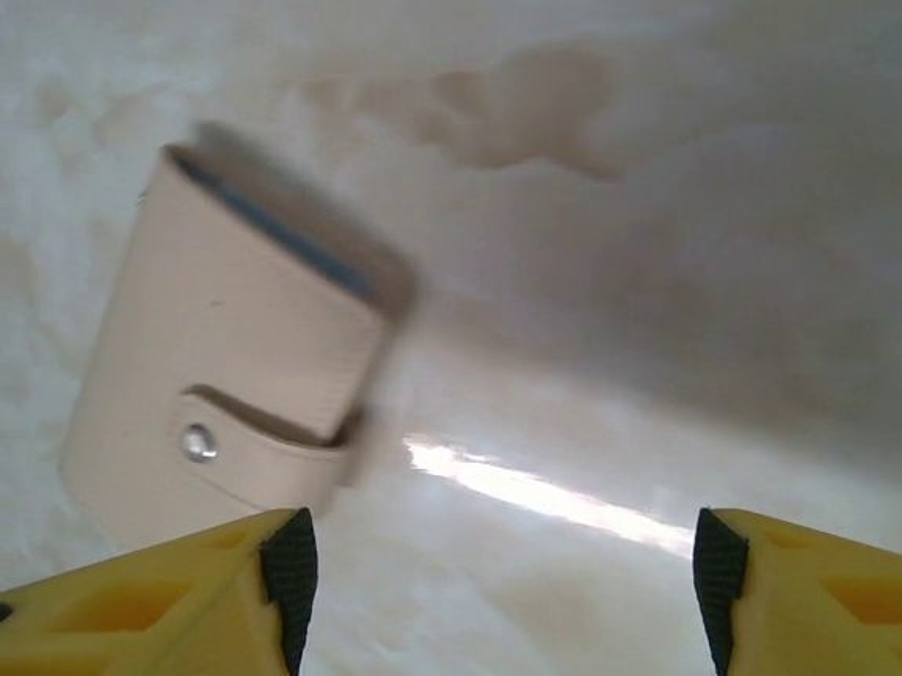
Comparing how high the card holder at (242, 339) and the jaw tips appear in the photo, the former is higher.
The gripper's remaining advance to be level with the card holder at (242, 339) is 5.9 centimeters.
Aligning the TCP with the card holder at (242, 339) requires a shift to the left.
